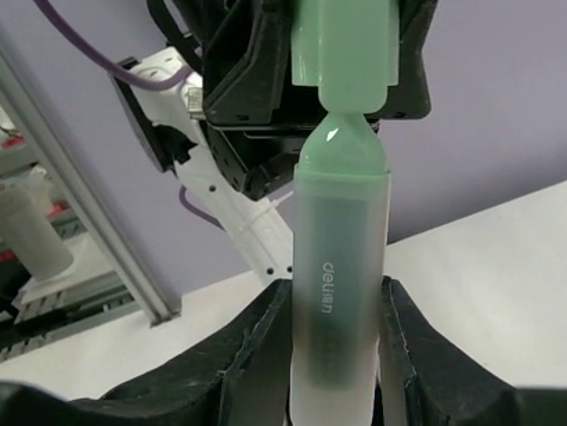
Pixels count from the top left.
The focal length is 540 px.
For this image, is the point at (61, 139) less than 1000 millimetres away from the camera?

yes

Where along the depth axis is the point at (440, 56), counting from the camera?

about 723 millimetres

How far off is the point at (69, 262) from whoever took this picture?

about 1137 millimetres

Estimate the real-world distance between the point at (440, 56) and the point at (155, 127).

about 405 millimetres

Say the depth of the point at (542, 336).

about 569 millimetres

